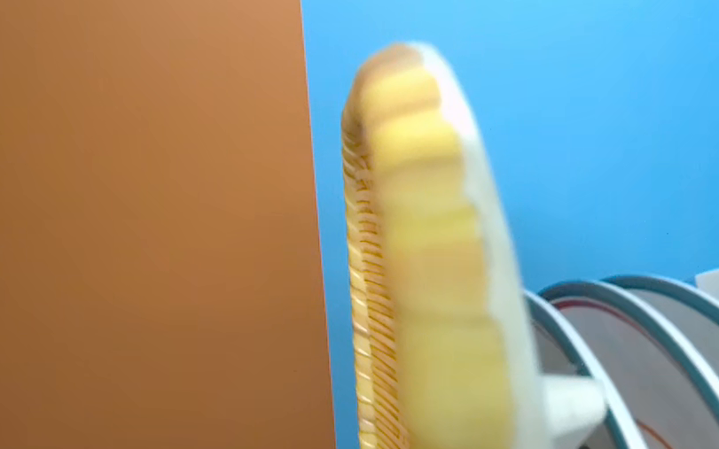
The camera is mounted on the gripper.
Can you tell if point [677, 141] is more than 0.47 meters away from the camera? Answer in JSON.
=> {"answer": false}
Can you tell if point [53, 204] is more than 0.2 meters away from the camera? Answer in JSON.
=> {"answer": true}
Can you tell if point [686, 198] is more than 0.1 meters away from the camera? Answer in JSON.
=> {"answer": true}
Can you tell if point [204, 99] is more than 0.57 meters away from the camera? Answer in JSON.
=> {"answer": false}
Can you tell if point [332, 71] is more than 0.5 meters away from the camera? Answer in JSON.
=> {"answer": false}
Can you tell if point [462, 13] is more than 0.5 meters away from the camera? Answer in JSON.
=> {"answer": false}
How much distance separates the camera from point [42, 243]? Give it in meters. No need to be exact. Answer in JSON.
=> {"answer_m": 0.35}
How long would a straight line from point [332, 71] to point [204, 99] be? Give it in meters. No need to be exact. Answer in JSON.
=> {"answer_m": 0.06}
